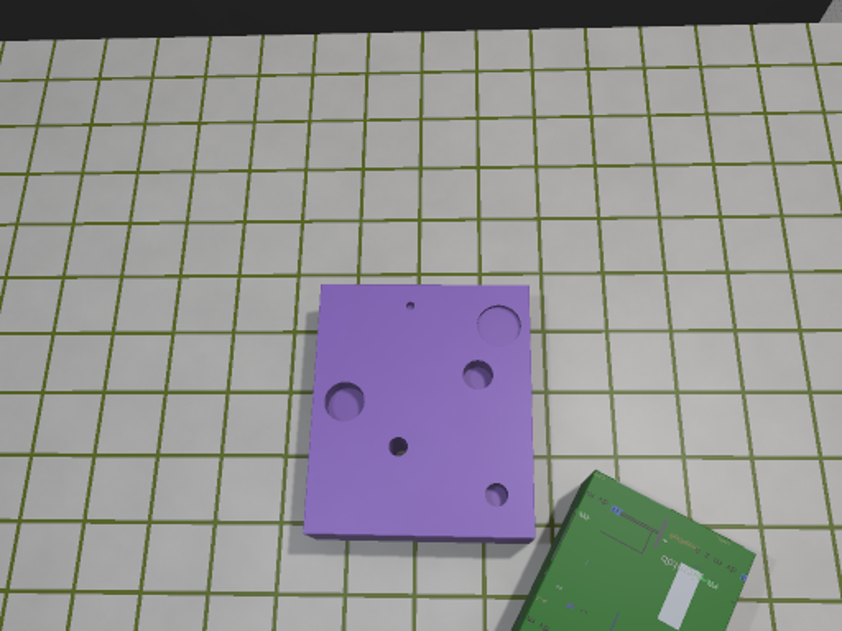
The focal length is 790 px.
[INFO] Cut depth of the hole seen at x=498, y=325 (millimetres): 5 millimeters
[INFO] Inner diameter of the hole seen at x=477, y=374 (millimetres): 23 millimeters
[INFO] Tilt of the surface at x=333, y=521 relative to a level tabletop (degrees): 0 degrees
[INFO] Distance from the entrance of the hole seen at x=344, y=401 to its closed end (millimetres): 19 millimeters
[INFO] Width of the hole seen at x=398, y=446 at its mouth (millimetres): 14 millimeters
